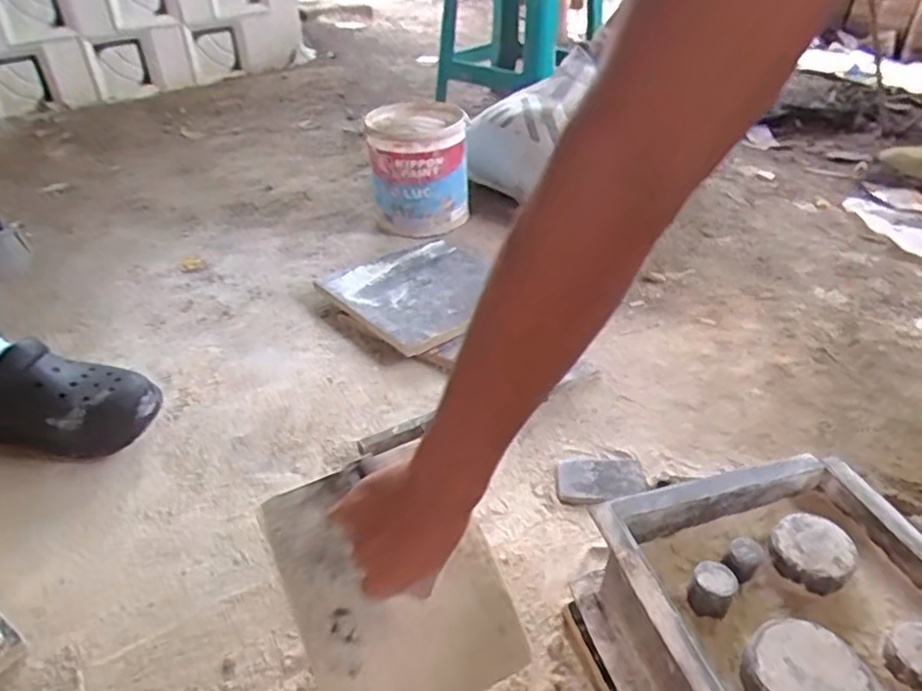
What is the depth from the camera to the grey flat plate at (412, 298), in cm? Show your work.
Edge pixels: (342, 311), (487, 262)
Physical size across the view ≈ 23.2 cm
Apparent size = √((487 − 342)² + (311 − 262)²) = 153 px
Focal length ≈ 650 px
Distance = focal length × physical size ÷ apparent size = 650 × 23.2 ÷ 153 = 98.6 cm
